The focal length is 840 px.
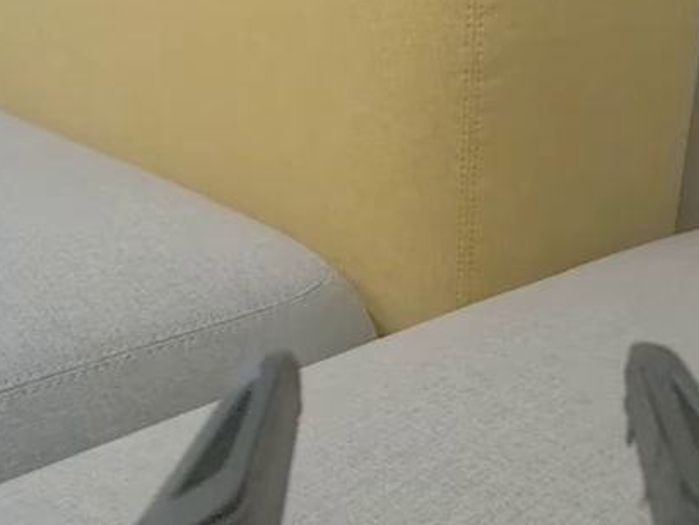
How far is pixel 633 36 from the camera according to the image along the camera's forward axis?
0.632 m

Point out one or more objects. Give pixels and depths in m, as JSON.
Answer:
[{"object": "yellow backrest", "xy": [318, 24], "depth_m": 0.662}]

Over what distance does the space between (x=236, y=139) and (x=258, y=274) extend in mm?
229

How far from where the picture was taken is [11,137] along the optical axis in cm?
97.4

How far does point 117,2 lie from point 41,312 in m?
0.525

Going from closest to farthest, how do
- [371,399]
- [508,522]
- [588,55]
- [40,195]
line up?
[508,522] < [371,399] < [588,55] < [40,195]

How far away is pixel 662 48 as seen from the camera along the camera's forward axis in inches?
26.03

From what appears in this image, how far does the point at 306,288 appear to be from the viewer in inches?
23.97

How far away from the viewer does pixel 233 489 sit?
0.267 ft

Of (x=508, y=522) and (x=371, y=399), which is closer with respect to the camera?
(x=508, y=522)

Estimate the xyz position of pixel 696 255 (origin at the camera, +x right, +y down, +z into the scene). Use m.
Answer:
(0.232, -0.005, 0.535)

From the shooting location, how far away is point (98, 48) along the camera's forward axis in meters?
1.002

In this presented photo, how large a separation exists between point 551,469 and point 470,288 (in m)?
0.339

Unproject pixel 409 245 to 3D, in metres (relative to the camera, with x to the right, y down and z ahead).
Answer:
(0.047, -0.013, 0.639)

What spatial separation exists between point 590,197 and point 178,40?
43.4 cm

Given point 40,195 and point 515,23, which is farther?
point 40,195

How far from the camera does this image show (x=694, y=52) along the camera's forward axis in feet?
2.304

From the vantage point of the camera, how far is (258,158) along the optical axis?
0.762 metres
